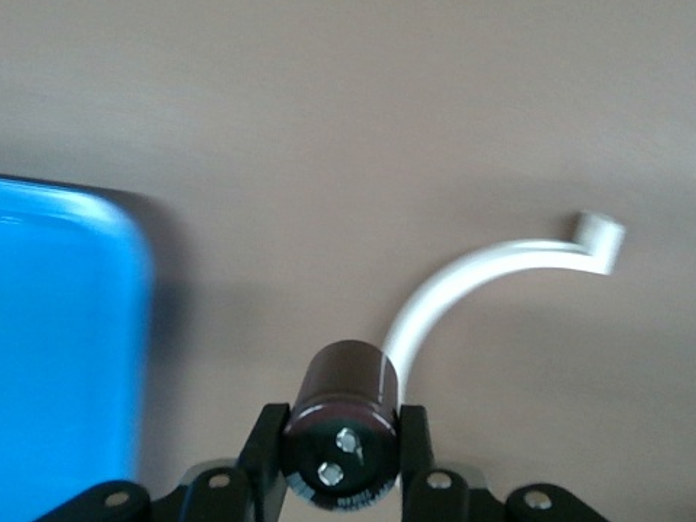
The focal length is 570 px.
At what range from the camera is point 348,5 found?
0.888 ft

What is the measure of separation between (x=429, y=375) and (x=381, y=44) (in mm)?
171

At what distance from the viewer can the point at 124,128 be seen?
28.7 centimetres

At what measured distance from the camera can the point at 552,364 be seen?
29.2cm

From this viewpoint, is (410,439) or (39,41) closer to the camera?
(410,439)

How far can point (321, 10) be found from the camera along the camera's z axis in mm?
272

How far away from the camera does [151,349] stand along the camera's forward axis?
30.4 centimetres

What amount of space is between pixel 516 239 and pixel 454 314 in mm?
50

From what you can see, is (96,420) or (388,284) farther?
(96,420)

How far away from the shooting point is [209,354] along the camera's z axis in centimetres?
30.3

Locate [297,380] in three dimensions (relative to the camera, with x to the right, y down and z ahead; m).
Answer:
(-0.027, 0.063, 0.303)

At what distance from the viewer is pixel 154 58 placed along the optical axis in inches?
11.06

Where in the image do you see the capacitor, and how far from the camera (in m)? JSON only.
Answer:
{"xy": [342, 426], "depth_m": 0.137}

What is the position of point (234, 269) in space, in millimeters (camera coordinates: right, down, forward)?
(-58, 4, 295)

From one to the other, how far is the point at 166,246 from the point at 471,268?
15.6 centimetres

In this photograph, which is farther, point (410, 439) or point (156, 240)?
point (156, 240)

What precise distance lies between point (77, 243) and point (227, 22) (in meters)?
0.14

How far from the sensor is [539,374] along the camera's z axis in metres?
0.29
